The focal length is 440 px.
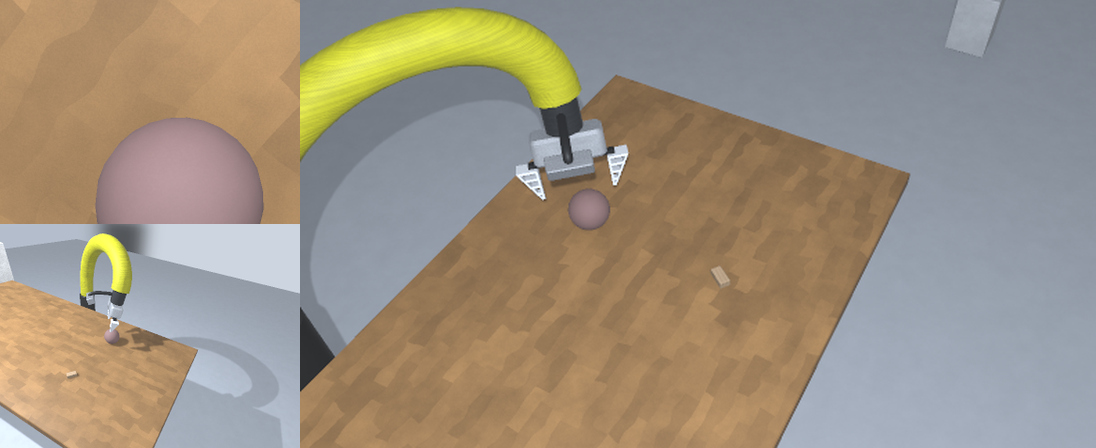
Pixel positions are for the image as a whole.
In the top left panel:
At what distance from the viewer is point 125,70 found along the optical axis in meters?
0.201

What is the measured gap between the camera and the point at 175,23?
0.192m

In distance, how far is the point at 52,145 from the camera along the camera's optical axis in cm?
21.5

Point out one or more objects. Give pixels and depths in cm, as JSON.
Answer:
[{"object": "ball", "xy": [179, 202], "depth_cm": 14.3}]

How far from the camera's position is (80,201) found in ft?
0.722

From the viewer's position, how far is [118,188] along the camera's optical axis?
153 mm

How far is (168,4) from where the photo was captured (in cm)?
19.1

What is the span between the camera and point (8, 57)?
0.684ft

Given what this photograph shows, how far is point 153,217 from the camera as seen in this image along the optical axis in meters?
0.144

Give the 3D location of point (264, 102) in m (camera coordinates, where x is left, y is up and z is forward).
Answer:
(-0.052, 0.004, 0.194)
